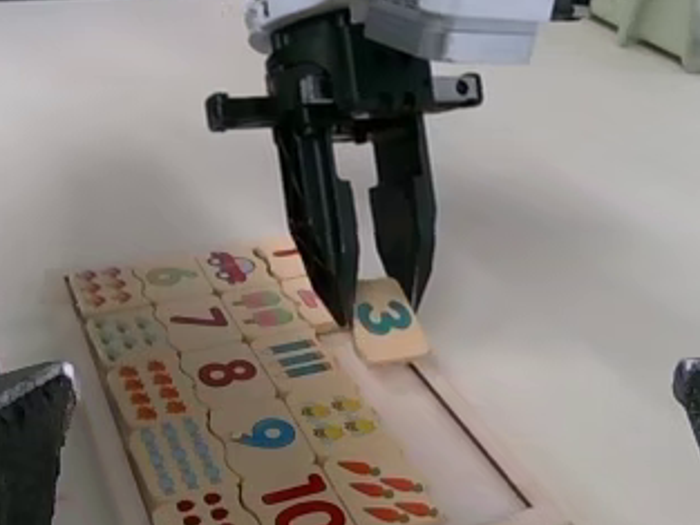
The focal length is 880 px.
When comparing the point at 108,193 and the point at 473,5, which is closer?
the point at 473,5

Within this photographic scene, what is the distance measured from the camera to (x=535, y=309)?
37.0cm

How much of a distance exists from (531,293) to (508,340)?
0.039 meters

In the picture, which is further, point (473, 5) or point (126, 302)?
point (126, 302)

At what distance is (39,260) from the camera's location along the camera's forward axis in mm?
379

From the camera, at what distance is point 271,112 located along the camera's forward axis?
1.049ft

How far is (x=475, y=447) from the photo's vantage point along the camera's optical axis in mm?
291

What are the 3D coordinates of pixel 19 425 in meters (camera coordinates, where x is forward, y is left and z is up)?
(0.082, 0.033, -0.016)

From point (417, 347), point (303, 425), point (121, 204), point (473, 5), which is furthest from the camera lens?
point (121, 204)

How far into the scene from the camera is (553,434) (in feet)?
0.987

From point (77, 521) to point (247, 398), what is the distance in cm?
7.4

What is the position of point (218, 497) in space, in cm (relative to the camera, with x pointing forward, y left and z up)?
(25.7, 4.1, -7.1)

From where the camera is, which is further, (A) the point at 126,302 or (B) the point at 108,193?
(B) the point at 108,193

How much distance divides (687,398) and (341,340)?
241 millimetres

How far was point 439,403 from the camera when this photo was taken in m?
0.311

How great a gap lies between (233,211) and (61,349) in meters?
0.134

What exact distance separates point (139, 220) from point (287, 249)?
7.7 cm

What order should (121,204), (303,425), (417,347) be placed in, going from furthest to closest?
(121,204)
(417,347)
(303,425)

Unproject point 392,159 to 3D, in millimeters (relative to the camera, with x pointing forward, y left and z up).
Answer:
(351, -16, 40)

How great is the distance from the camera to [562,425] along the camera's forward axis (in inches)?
12.05

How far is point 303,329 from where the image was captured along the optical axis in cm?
34.0

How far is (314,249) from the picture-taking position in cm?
32.6

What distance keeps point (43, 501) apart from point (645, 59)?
2.294 ft
